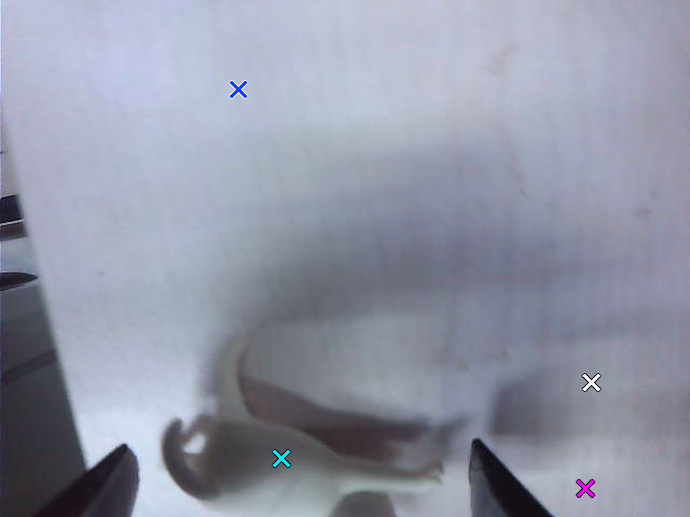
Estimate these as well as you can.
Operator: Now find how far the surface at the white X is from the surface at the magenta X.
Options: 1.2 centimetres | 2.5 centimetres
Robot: 2.5 centimetres
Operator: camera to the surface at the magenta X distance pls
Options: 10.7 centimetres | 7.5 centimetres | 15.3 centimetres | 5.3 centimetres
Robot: 10.7 centimetres
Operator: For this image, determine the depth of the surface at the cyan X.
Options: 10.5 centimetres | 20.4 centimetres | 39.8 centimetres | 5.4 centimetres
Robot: 10.5 centimetres
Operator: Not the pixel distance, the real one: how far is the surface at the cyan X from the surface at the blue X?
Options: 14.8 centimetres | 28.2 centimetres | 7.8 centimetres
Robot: 7.8 centimetres
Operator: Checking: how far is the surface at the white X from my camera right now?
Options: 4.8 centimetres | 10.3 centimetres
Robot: 10.3 centimetres
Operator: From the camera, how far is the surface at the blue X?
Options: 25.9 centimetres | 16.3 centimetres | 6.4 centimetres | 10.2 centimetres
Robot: 10.2 centimetres
